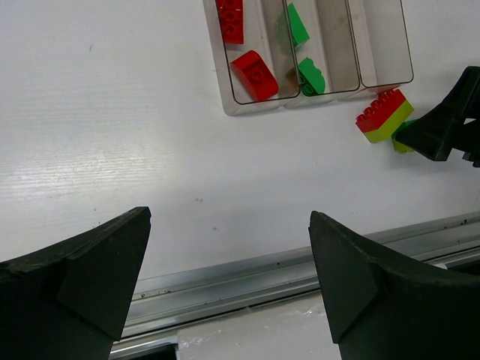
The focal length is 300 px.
**Question:** Suppose the red lego near [250, 69] slid a tiny bit right within the picture. Would its on-screen distance from the yellow-green lego near [379, 135] grow?
**Answer:** No

**Question:** If the yellow-green lego near [379, 135] must leave the photo by the nearest side, which way does it travel, left or right?
**Answer:** Right

**Question:** If this photo were turned upside down, which would then appear lower in it: the yellow-green lego near [379, 135] or the red lego near [250, 69]?
**Answer:** The red lego

